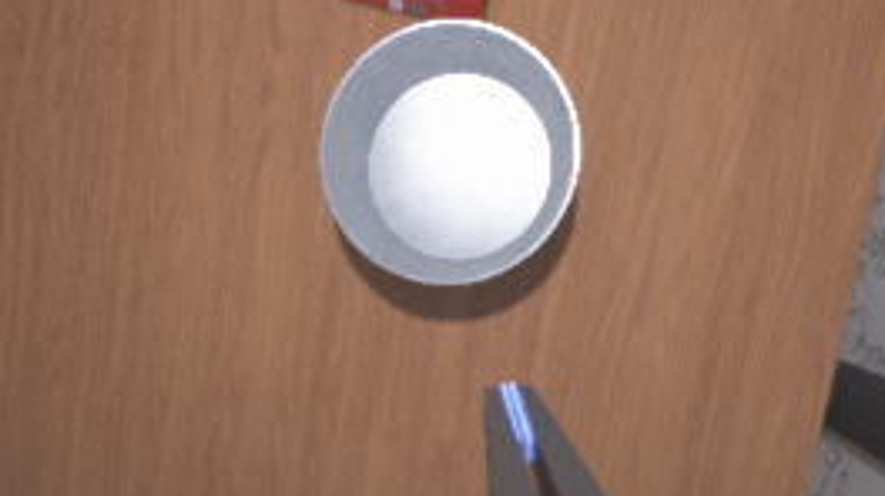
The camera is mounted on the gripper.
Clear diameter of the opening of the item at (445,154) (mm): 177 millimetres
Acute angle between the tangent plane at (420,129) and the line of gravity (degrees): 90°
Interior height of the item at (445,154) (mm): 81 millimetres
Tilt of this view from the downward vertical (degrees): 7°
